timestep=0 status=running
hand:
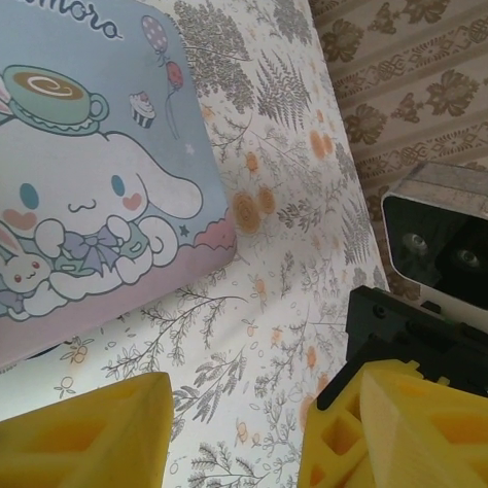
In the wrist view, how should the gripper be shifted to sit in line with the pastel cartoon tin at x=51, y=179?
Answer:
7.0 cm left; 3.3 cm up
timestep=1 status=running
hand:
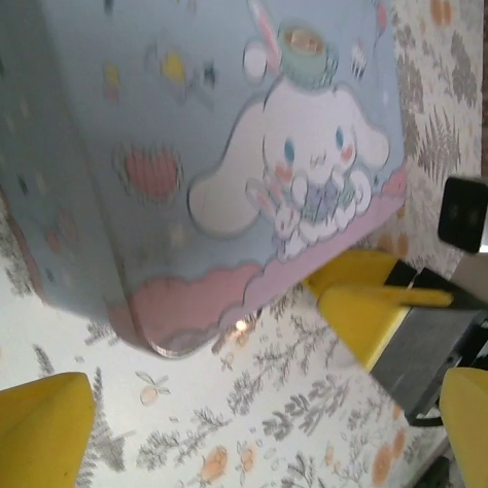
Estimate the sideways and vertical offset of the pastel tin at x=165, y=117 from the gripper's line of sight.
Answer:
2.6 cm left; 5.6 cm up
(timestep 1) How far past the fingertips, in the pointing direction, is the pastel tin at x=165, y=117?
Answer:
About 3.6 cm
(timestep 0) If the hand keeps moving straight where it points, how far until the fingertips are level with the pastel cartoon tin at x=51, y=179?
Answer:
About 5.7 cm
